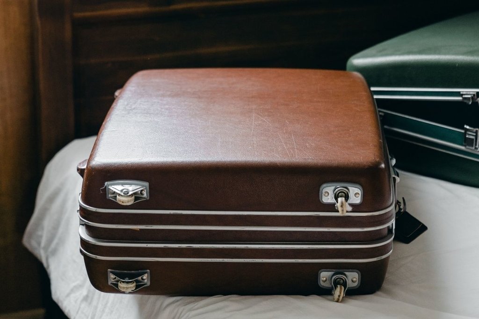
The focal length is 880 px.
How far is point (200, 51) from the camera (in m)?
1.91
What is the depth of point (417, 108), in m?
1.58
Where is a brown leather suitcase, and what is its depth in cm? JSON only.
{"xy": [238, 186], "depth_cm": 122.6}
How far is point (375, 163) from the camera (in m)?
1.23
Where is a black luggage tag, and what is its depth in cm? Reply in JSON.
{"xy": [407, 224], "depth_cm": 142.3}
